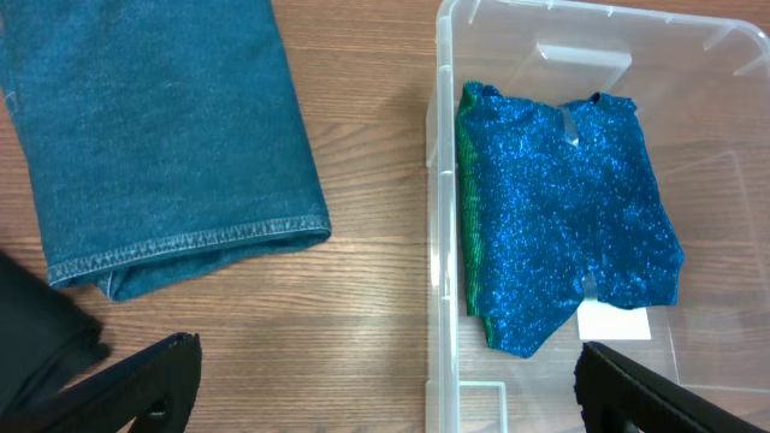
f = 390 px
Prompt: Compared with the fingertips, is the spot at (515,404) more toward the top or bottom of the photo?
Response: The spot at (515,404) is nearer the bottom of the photo than the fingertips.

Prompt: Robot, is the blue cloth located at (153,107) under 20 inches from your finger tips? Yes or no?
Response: yes

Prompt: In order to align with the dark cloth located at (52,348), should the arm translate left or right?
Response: For the dark cloth located at (52,348), it's left.

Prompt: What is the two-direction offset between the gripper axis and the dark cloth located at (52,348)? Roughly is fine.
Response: It's 10 inches to the left and 6 inches down in the gripper's frame.

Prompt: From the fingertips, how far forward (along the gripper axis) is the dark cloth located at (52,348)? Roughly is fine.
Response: 6 inches in the pointing direction.

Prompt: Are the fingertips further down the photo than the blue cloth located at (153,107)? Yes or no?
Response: Yes.

